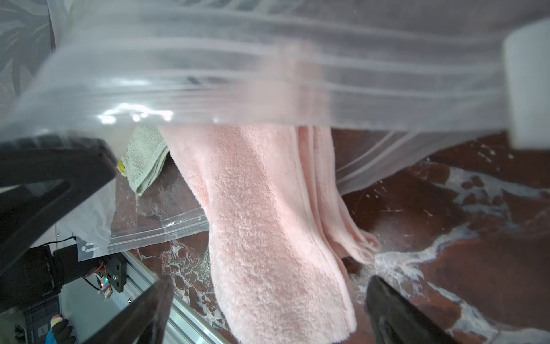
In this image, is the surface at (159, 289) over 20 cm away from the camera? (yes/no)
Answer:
no
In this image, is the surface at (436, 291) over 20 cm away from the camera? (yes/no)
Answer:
no
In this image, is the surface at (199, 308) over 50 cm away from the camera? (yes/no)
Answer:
no
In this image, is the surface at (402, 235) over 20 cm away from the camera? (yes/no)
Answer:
no
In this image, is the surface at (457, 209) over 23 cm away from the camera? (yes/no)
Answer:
no
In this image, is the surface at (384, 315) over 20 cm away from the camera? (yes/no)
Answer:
no
